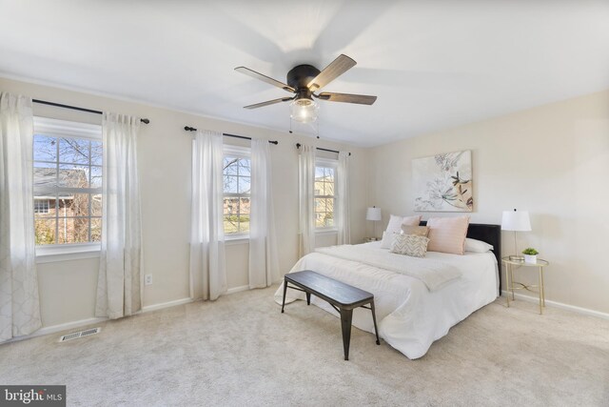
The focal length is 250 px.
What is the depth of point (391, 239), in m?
3.551
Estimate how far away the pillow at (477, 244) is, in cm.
318.6
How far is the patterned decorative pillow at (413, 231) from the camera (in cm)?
340.8
